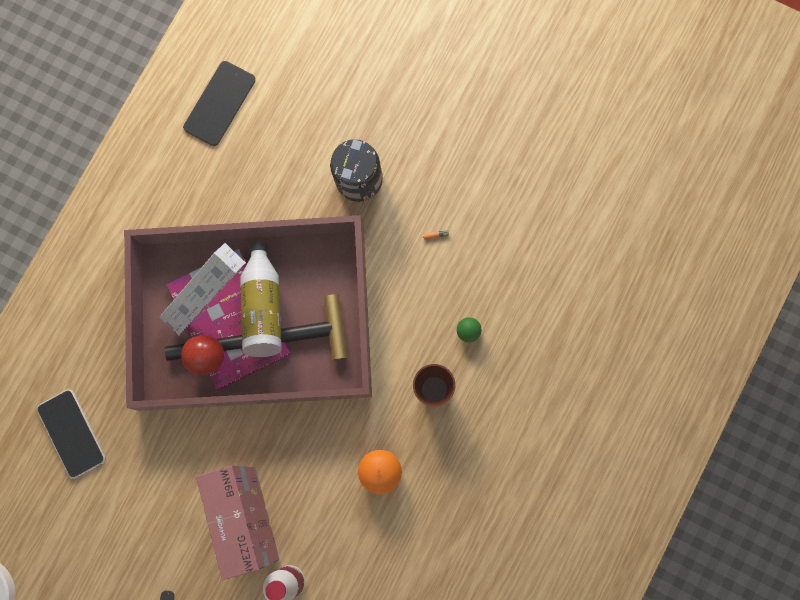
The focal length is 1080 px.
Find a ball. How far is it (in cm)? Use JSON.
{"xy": [469, 329], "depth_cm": 180.0}
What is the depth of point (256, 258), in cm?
181.5
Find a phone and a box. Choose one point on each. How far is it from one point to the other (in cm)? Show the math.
Phone: at (71, 434), depth: about 183.1 cm
Box: at (237, 520), depth: about 160.0 cm
Difference in the image plane: about 33.2 cm
Depth difference = 183.1 - 160.0 = 23.1 cm
Total distance = sqrt(difference in the image plane^2 + depth difference^2) = sqrt(33.2^2 + 23.1^2) = 40.4 cm
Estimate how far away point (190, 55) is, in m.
1.945
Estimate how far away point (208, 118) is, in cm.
191.5
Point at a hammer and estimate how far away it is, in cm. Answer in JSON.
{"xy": [295, 333], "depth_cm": 182.5}
